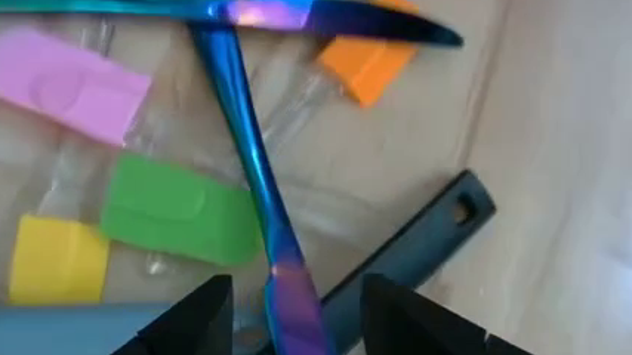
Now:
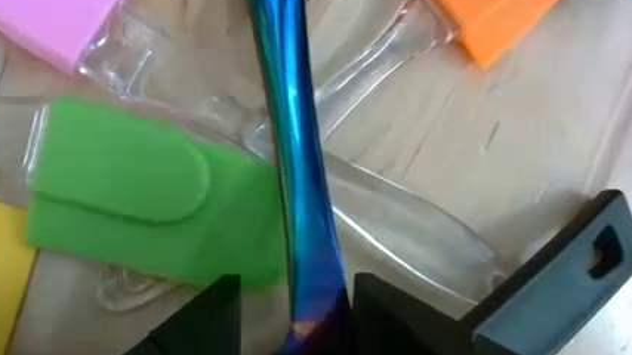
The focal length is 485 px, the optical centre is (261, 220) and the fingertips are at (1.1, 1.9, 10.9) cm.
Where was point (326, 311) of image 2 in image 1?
[290, 259]
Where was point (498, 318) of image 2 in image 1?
[385, 258]
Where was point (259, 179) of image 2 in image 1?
[234, 192]
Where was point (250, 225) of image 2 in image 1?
[232, 217]
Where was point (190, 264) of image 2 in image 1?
[198, 245]
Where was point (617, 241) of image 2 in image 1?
[471, 201]
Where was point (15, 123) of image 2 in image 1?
[88, 179]
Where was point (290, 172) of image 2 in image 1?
[256, 178]
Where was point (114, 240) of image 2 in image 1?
[153, 232]
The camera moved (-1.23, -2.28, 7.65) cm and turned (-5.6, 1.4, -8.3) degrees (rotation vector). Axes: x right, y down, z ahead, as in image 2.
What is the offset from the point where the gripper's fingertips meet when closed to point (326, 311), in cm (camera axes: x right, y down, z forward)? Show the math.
In image 1: (290, 259)
Lens distortion: small
Corrected for the turn = (290, 259) rotated by (5.6, -1.4, 8.3) degrees = (276, 215)
Parallax in y = 215 - 311 = -96 px
Pixels from centre = 215 - 220 = -5 px
Depth = (focal length * move down - pixels from centre * move ahead) / parallax = (485 * (-2.28) - (-5) * 7.65) / (-96) = (-1105.8 - (-38.25)) / (-96) = -1067.55 / (-96) = 11.1 cm
Right of the camera = (x - centre x) * depth / focal length = (326 - 261) * 11.1 / 485 = 1.5 cm
Down from the camera = (y - centre y) * depth / focal length = (311 - 220) * 11.1 / 485 = 2.1 cm
Offset = (right, down, depth) - fingertips = (1.5, 2.1, 11.1) - (1.1, 1.9, 10.9) = (0.4, 0.2, 0.2) cm
Between the fingers? yes
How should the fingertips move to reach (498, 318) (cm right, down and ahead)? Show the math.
In image 1: (385, 258)
Lens distortion: small
Corrected for the turn = (385, 258) rotated by (5.6, -1.4, 8.3) degrees = (369, 227)
Parallax in x = 369 - 498 = -129 px
Pixels from centre = 369 - 261 = 108 px
Depth = (focal length * move right - pixels from centre * move ahead) / parallax = (485 * (-1.23) - 108 * 7.65) / (-129) = (-596.55 - 826.2) / (-129) = -1422.75 / (-129) = 11.0 cm
Right of the camera = (x - centre x) * depth / focal length = (498 - 261) * 11.0 / 485 = 5.4 cm
Down from the camera = (y - centre y) * depth / focal length = (318 - 220) * 11.0 / 485 = 2.2 cm
Offset = (right, down, depth) - fingertips = (5.4, 2.2, 11.0) - (1.1, 1.9, 10.9) = (4.3, 0.3, 0.1) cm
Between the fingers? maybe
